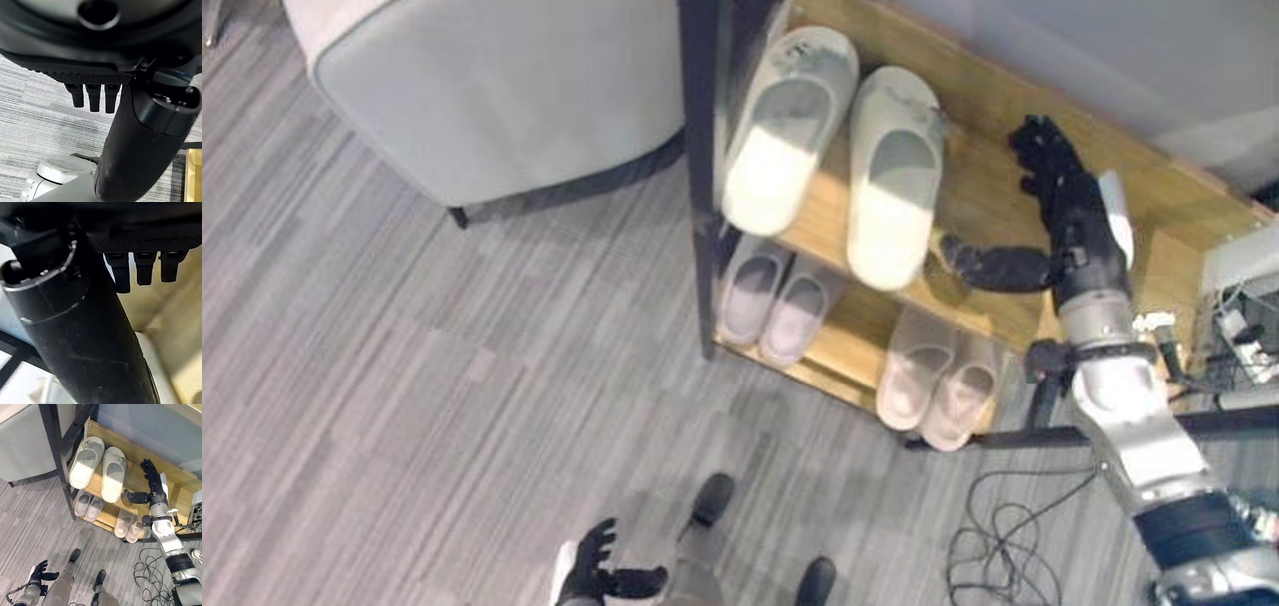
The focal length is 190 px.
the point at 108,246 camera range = 66 mm
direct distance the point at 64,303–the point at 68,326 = 8 mm
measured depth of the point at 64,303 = 59 mm
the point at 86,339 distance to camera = 64 mm
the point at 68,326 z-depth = 62 mm
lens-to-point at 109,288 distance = 69 mm
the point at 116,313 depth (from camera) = 70 mm
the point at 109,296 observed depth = 68 mm
